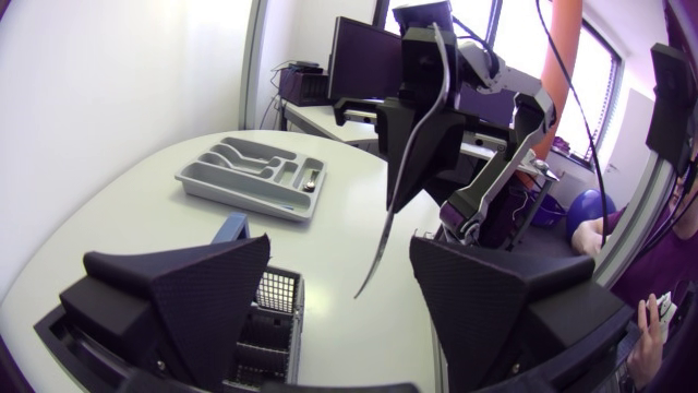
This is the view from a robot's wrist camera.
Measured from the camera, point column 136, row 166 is 60 centimetres away.
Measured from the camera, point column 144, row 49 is 51 centimetres away.
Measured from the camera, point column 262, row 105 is 155 centimetres away.
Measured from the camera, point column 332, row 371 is 28 centimetres away.
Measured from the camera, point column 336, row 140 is 109 centimetres away.
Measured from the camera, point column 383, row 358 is 30 centimetres away.
